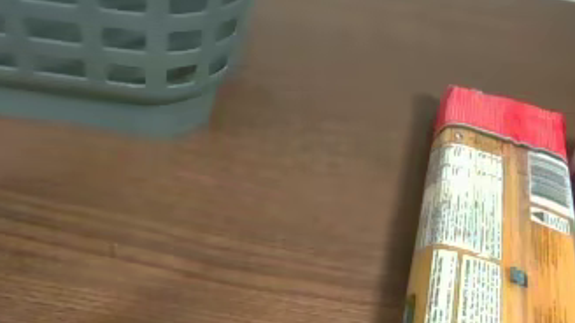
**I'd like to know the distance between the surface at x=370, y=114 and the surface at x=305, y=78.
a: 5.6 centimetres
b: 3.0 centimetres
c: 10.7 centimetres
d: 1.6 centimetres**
a

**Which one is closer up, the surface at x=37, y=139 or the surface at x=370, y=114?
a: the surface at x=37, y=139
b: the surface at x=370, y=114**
a

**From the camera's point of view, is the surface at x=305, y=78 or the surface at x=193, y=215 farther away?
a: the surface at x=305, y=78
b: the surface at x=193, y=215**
a

